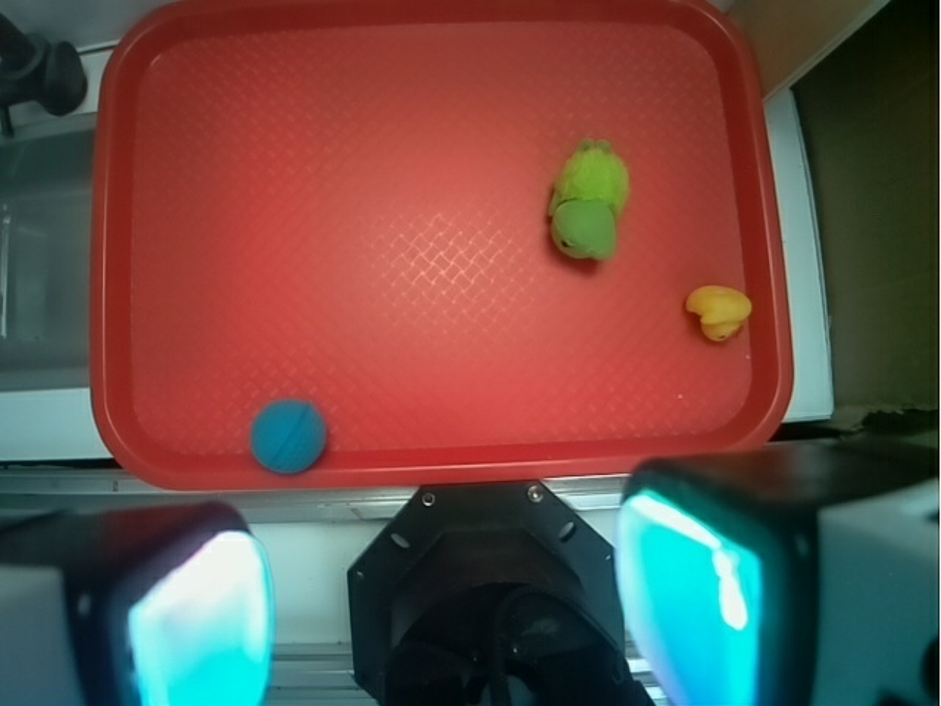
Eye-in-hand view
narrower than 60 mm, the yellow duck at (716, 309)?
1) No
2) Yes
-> 2
